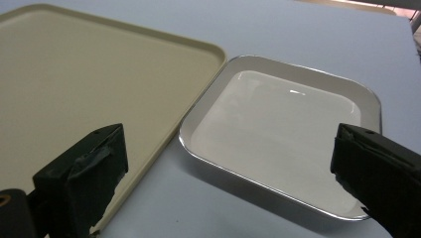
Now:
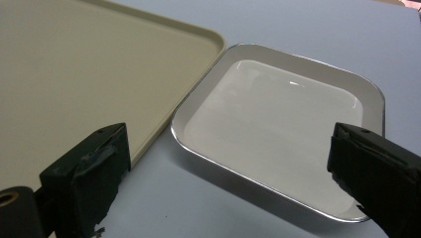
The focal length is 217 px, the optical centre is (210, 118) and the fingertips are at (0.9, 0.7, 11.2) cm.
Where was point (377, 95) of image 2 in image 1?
[374, 100]
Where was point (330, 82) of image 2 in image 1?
[328, 90]
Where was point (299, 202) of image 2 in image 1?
[304, 203]
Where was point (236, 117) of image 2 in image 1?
[240, 125]
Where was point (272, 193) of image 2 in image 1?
[277, 196]
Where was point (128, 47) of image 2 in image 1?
[133, 61]
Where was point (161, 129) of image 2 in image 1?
[169, 138]
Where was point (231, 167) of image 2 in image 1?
[238, 172]
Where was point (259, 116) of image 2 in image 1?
[261, 124]
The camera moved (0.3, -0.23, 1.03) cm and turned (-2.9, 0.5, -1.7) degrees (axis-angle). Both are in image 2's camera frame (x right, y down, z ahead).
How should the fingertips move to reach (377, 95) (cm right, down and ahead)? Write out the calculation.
Same point in image 1: (374, 100)
Lens distortion: small
Without the rotation = (374, 100) rotated by (2.9, -0.5, 1.7) degrees = (372, 94)
Parallax in x = 372 − 377 = -5 px, too small to triangulate
Estimated depth ≈ 19.4 cm
Right of the camera ≈ 15.2 cm
Down from the camera ≈ -2.1 cm
Offset = (right, down, depth) − fingertips = (15.2, -2.1, 19.4) − (0.9, 0.7, 11.2) = (14.3, -2.8, 8.2) cm
If I closed now, would that point be between the fingertips? no
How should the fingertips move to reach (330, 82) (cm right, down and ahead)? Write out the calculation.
Same point in image 1: (328, 90)
Lens distortion: small
Without the rotation = (328, 90) rotated by (2.9, -0.5, 1.7) degrees = (327, 82)
Parallax in x = 327 − 330 = -3 px, too small to triangulate
Estimated depth ≈ 22.3 cm
Right of the camera ≈ 12.5 cm
Down from the camera ≈ -3.7 cm
Offset = (right, down, depth) − fingertips = (12.5, -3.7, 22.3) − (0.9, 0.7, 11.2) = (11.6, -4.4, 11.1) cm
If I closed now, would that point be between the fingertips? no
